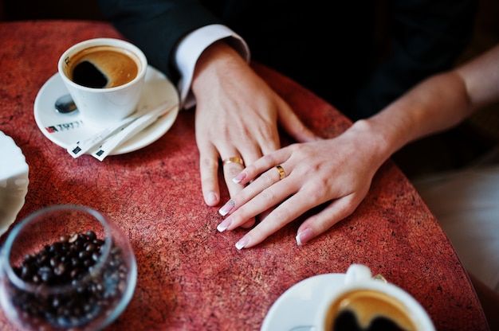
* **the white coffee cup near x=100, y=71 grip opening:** 8.3 centimetres
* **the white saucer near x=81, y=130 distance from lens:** 59.3 centimetres
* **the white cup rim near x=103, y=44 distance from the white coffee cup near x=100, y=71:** 3.6 centimetres
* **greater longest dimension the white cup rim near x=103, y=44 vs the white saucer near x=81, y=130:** the white saucer
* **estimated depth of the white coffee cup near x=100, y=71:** 59.6 centimetres
